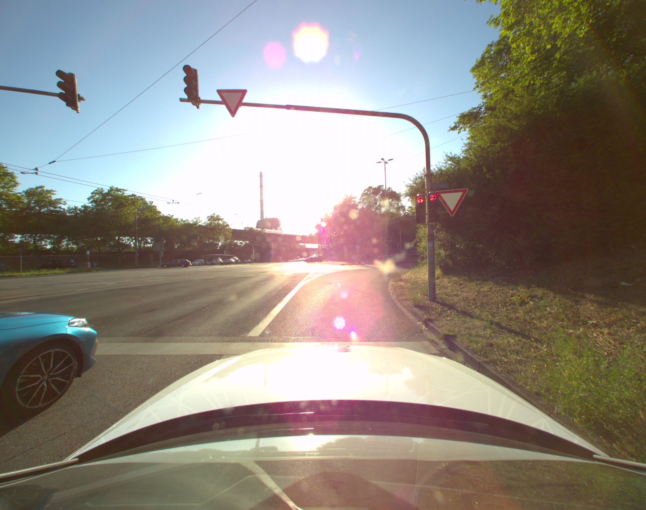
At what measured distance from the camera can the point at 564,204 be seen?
269 inches

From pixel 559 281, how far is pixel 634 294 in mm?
1449

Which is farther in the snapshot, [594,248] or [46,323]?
[594,248]

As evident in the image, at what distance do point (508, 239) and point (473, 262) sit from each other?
2.34m

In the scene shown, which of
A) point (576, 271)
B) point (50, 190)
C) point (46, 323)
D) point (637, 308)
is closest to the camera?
point (46, 323)

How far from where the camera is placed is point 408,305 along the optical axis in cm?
657

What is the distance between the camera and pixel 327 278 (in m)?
15.0

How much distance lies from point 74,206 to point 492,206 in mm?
86964

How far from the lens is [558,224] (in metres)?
6.33

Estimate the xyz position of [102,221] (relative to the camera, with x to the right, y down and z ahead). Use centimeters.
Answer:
(-5090, -720, 5473)

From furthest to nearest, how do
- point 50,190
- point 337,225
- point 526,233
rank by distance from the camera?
point 337,225
point 50,190
point 526,233

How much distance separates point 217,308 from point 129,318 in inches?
79.0

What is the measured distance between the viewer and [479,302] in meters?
6.18

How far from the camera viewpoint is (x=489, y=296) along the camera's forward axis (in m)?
6.34

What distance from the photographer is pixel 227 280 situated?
1563 centimetres

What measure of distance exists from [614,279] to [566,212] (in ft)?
9.10

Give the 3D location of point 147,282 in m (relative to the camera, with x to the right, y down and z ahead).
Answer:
(-11.66, 1.85, 15.67)

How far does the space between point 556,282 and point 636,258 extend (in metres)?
1.38

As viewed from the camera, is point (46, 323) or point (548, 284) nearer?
point (46, 323)

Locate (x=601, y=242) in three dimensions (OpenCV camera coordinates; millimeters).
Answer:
(6875, -279, 6068)

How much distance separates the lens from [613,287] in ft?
14.7

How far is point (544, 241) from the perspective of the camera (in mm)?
6373

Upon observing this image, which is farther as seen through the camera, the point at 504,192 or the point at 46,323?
the point at 504,192
